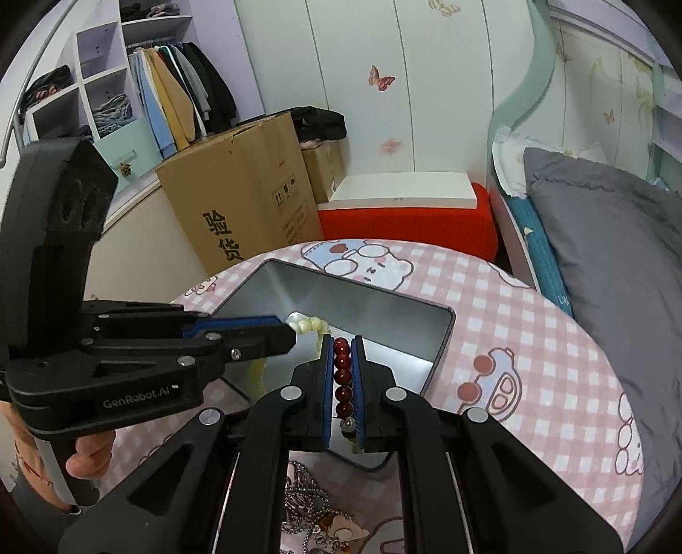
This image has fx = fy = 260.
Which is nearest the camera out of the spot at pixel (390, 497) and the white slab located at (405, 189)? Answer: The spot at pixel (390, 497)
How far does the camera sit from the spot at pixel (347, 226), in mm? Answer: Approx. 1123 mm
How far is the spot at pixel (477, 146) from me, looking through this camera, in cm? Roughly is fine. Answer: Approx. 102 cm
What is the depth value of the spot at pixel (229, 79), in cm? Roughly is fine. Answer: Approx. 97 cm
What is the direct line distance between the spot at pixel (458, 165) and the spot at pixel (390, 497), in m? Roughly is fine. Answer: Approx. 1.34 m
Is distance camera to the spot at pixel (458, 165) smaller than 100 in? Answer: Yes
